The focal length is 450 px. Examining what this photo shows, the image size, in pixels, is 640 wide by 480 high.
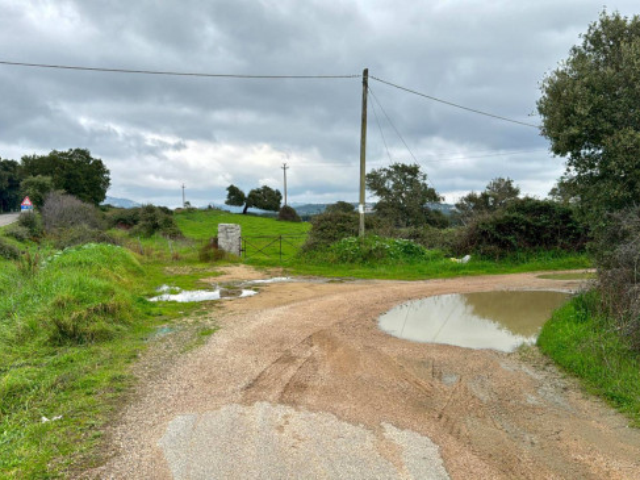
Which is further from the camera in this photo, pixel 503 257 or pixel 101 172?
pixel 101 172

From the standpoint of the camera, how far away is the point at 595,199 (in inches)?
387

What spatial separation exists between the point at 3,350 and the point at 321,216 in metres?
16.1

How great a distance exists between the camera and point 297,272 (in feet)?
54.7

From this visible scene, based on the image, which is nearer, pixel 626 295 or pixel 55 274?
pixel 626 295

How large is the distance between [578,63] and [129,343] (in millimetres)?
10639

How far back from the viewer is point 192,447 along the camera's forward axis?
3832 mm

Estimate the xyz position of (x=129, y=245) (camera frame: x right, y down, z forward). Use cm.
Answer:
(-1013, 28, 2387)

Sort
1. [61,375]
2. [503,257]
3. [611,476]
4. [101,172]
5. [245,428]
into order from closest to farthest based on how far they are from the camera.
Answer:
[611,476], [245,428], [61,375], [503,257], [101,172]

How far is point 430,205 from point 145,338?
1513 inches

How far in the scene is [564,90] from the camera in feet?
33.1

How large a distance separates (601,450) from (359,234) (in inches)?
605

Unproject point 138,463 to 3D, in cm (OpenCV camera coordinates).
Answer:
(-145, 179, 360)

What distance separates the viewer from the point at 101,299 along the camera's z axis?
8454 mm

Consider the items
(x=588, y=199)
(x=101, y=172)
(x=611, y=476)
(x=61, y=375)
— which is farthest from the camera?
(x=101, y=172)

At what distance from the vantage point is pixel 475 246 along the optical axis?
1862 cm

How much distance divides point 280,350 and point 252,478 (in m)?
3.41

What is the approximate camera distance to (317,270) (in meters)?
17.1

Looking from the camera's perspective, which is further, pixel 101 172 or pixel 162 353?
pixel 101 172

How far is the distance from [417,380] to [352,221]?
52.8ft

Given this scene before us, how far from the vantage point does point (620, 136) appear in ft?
29.0

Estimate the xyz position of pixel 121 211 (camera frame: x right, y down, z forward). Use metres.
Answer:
(-20.44, -2.97, 46.25)

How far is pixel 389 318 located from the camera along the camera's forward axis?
9.18m
